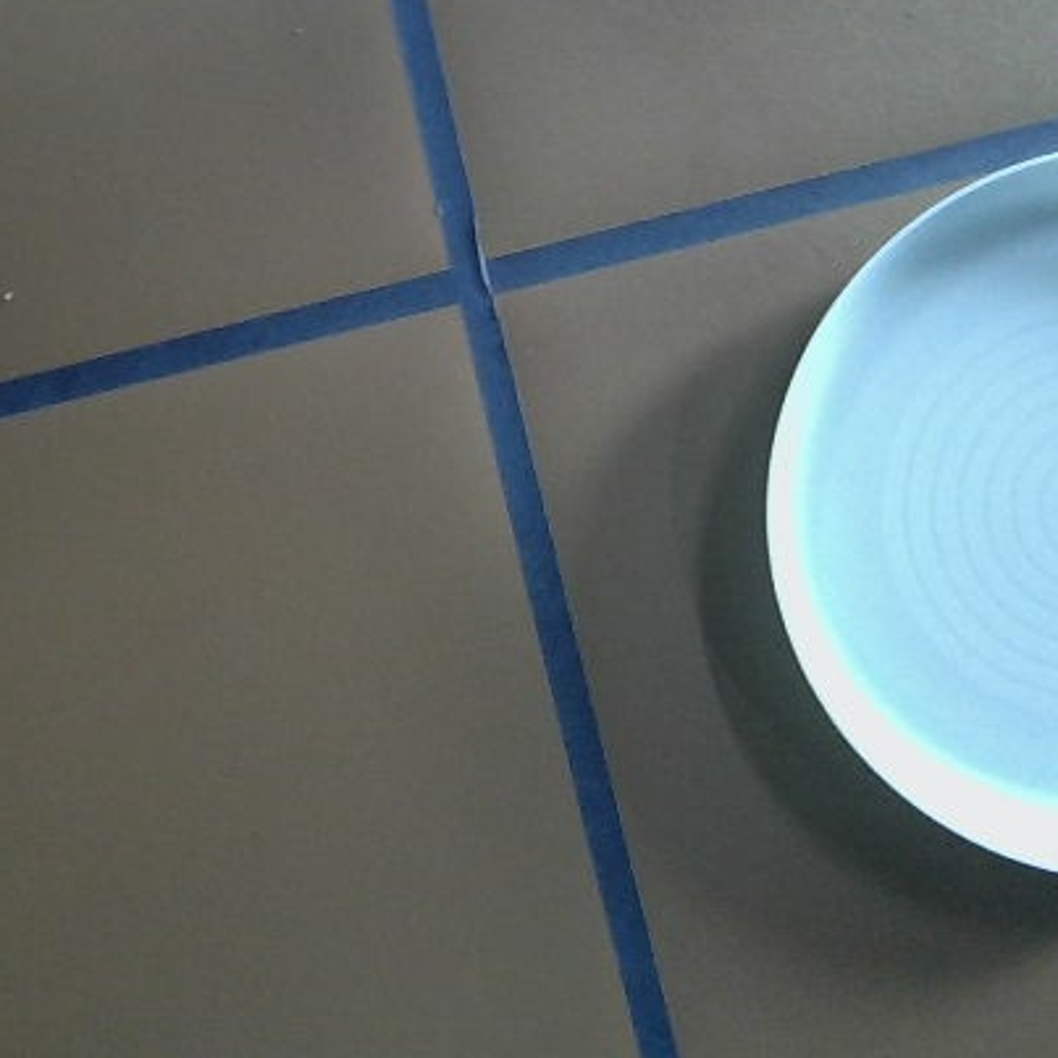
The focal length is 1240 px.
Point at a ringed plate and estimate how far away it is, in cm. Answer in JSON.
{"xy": [1017, 505], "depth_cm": 33.3}
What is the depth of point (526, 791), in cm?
34.5
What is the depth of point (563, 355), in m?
0.347
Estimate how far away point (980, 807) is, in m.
0.326
